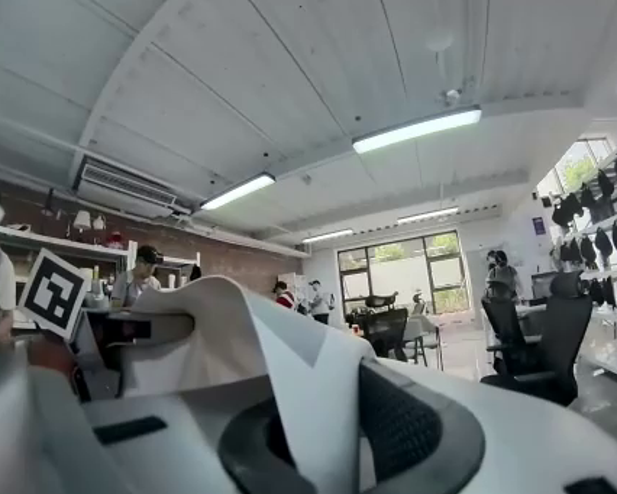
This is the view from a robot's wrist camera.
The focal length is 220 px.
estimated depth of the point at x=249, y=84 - 161.2cm
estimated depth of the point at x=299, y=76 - 153.6cm
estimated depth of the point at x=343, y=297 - 515.5cm
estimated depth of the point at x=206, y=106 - 179.2cm
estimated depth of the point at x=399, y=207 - 361.0cm
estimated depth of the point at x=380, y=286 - 484.5cm
